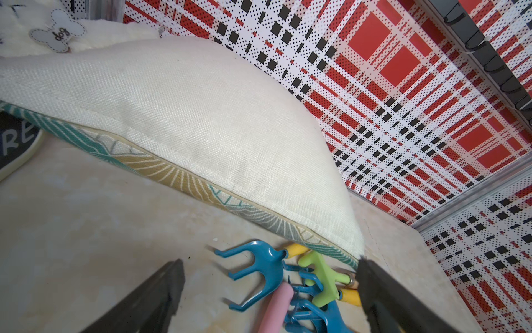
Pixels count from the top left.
What does the arm have to do, in the gripper's frame, to bring its fingertips to the cream pillow near (187, 121)? A rough figure will do. Answer in a sentence. Answer: You'd move 3 inches to the left, 2 inches up and 5 inches forward.
Relative to my gripper, is the blue rake near (259, 265) on the left or the right? Tell me briefly. Answer: Going by the photo, left.
How far away along the pointing direction is the blue rake near (259, 265) from the gripper fingertips? A rough figure will do. Tell me briefly. Answer: Roughly 5 inches ahead of the tips.
